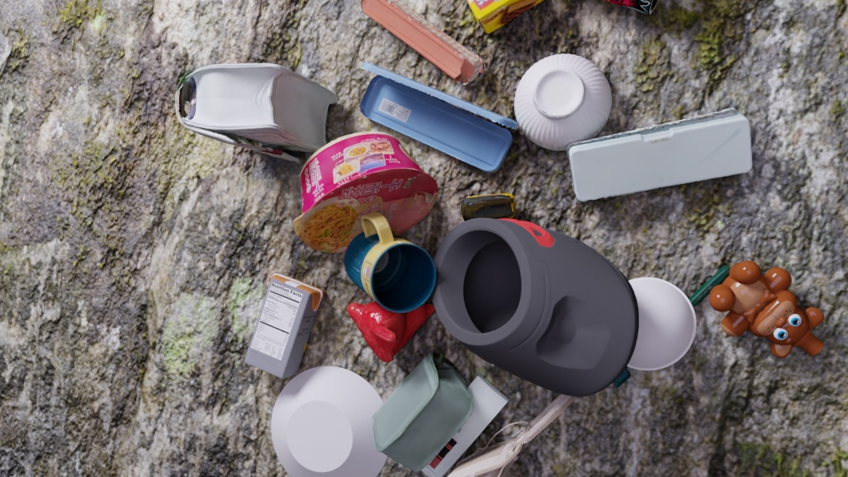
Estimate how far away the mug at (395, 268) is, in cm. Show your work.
Endpoints: (353, 238), (428, 299)
Actual size ≈ 11.7 cm
Size in the image = √((428 - 353)² + (299 - 238)²) = 97 px
Focal length ≈ 760 px
Depth = focal length · actual size / size in the image = 760 · 11.7 / 97 = 91.7 cm
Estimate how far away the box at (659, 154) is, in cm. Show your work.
Endpoints: (570, 171), (750, 137)
Actual size ≈ 21.2 cm
Size in the image = √((750 - 570)² + (171 - 137)²) = 183 px
Depth = focal length · actual size / size in the image = 760 · 21.2 / 183 = 88.0 cm
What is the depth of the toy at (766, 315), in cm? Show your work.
Endpoints: (709, 293), (823, 344)
Actual size ≈ 13.8 cm
Size in the image = √((823 - 709)² + (344 - 293)²) = 125 px
Depth = focal length · actual size / size in the image = 760 · 13.8 / 125 = 83.9 cm
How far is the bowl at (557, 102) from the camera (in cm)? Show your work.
Endpoints: (513, 102), (612, 102)
Actual size ≈ 11.8 cm
Size in the image = 612 - 513 = 99 px
Depth = focal length · actual size / size in the image = 760 · 11.8 / 99 = 90.6 cm
